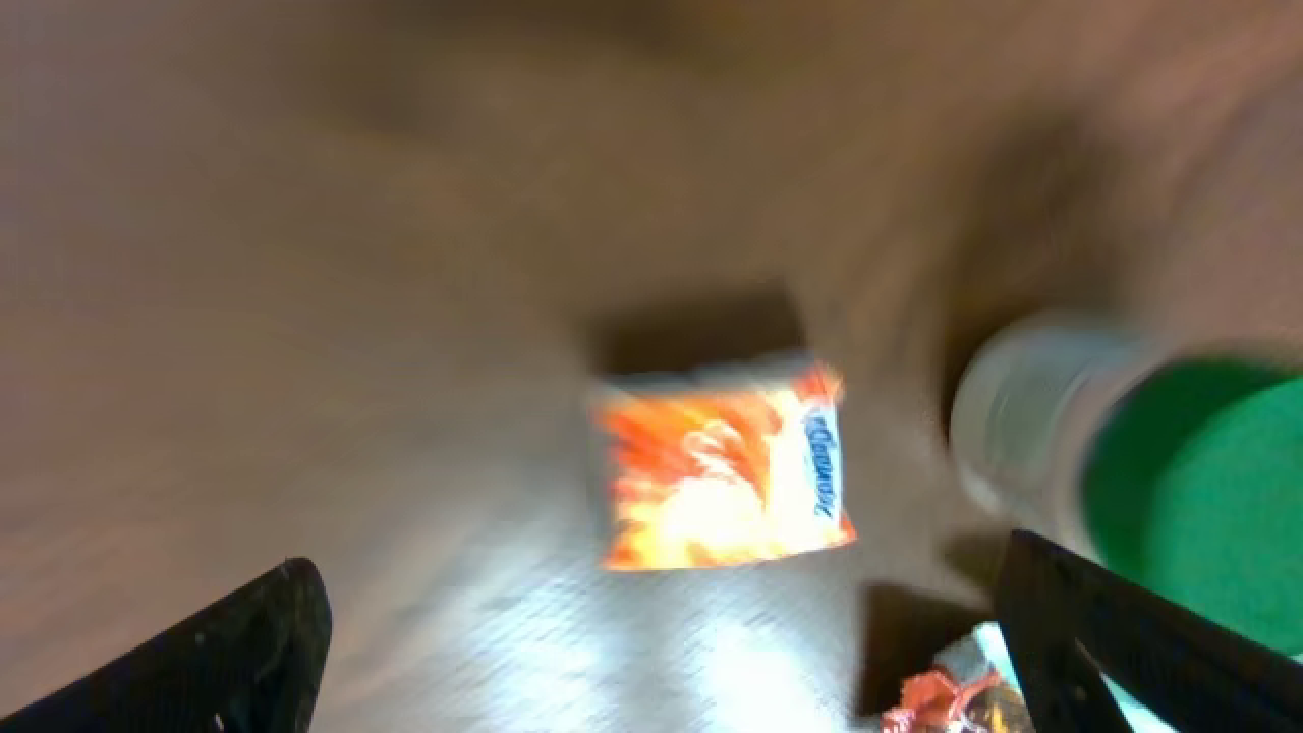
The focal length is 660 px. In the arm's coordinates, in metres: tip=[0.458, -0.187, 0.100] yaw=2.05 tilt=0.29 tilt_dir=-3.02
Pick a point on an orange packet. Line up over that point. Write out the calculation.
Orange packet: pixel (725, 450)
Going straight down, the gripper lands at: (613, 443)
Offset right in the picture ≈ 0.029 m
Offset up in the picture ≈ -0.002 m
Picture right, in the arm's axes = (cos(yaw), sin(yaw)) = (cos(2.05), sin(2.05)) = (-0.461, 0.887)
Picture up, in the arm's axes = (-sin(yaw), cos(yaw)) = (-0.887, -0.461)
Move = offset right × picture right + offset up × picture up = 0.029 × (-0.461, 0.887) + (-0.002) × (-0.887, -0.461) = (-0.012, 0.027) m
Goal = tip + move = (0.458, -0.187) + (-0.012, 0.027) = (0.446, -0.160) m
Length of the move = √((-0.012)² + 0.027²) = 0.030 m
Lined up before moving (within 0.02 m)? 0.030 ≥ 0.02, so no
